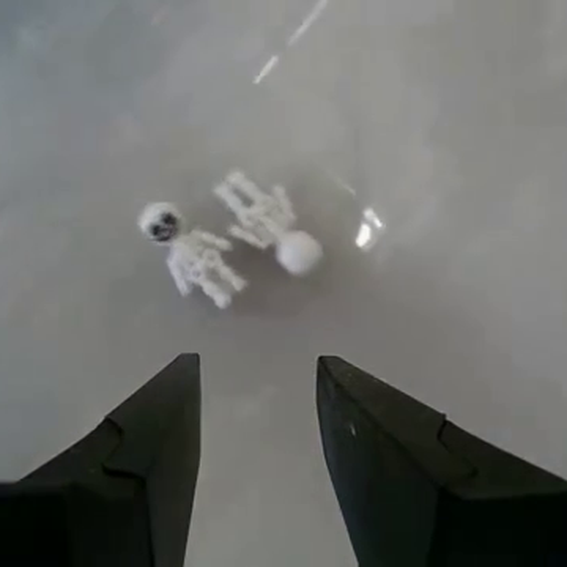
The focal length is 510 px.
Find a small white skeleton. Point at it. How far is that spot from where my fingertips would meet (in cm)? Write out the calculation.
Where the fingertips would meet: at (261, 377), depth ≈ 11.0 cm
Small white skeleton: at (197, 265), depth ≈ 14.8 cm
Ahead = object depth − fingertip depth = 14.8 − 11.0 = 3.8 cm
Right of the fingertips ≈ -1.5 cm
Down from the fingertips ≈ -2.6 cm
Straight-line distance = √(ahead² + right² + down²) = √(3.8² + (-1.5)² + (-2.6)²) = 4.8 cm
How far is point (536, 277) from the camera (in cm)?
15.0
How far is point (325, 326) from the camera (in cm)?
15.3
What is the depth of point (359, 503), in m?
0.08
